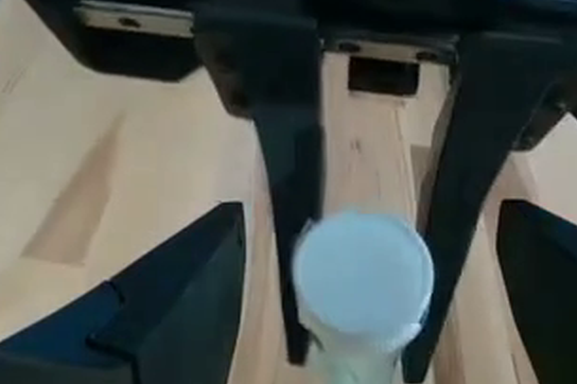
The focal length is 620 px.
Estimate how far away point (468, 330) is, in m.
0.320
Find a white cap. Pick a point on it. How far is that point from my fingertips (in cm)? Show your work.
Where the fingertips would meet: at (384, 224), depth ≈ 10.9 cm
White cap: at (360, 263), depth ≈ 11.0 cm
Forward = object depth - fingertip depth = 11.0 - 10.9 = 0.1 cm
Right of the fingertips ≈ -0.4 cm
Down from the fingertips ≈ 0.7 cm
Distance = √(forward² + right² + down²) = √(0.1² + (-0.4)² + 0.7²) = 0.8 cm
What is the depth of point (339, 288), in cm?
10.8
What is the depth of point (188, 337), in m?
0.073
